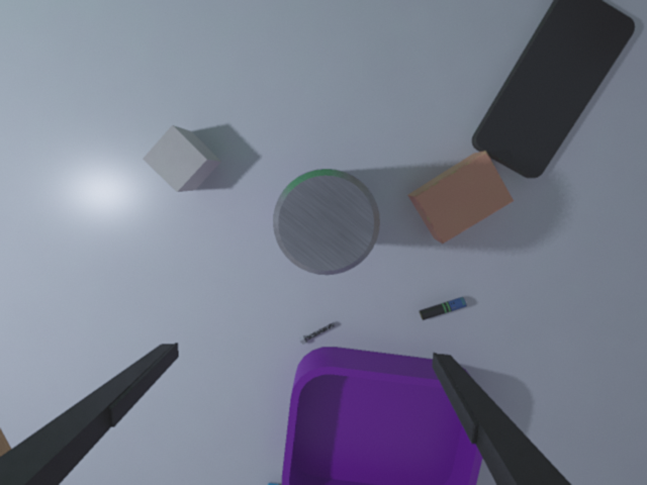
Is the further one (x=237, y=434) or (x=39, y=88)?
(x=237, y=434)

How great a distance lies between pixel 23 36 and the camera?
12.27 inches

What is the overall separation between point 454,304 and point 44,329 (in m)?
0.417

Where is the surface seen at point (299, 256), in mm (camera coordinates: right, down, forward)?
(-15, 8, 215)

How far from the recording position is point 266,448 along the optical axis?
0.381 m

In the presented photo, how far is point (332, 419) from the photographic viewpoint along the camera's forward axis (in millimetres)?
369

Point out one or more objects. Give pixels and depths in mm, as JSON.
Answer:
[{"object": "battery", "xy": [443, 308], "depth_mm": 335}, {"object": "tray", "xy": [373, 423], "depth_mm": 368}, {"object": "phone", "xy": [552, 84], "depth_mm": 298}, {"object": "cube", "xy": [181, 160], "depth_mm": 289}, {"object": "block", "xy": [461, 197], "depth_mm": 297}, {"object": "can", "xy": [326, 221], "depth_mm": 211}]

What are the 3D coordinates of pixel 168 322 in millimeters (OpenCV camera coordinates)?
(-159, 82, 358)

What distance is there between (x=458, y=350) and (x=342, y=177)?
243 mm

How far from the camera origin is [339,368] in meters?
0.318

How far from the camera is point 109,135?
32.5cm

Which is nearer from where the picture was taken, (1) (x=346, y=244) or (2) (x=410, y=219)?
(1) (x=346, y=244)

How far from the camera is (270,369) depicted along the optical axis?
1.193 ft

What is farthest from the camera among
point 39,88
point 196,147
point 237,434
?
point 237,434

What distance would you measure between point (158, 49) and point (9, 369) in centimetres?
36.6

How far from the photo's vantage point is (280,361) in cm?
36.2

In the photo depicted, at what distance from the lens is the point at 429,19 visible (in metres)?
0.299

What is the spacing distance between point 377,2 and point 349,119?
9.8 centimetres
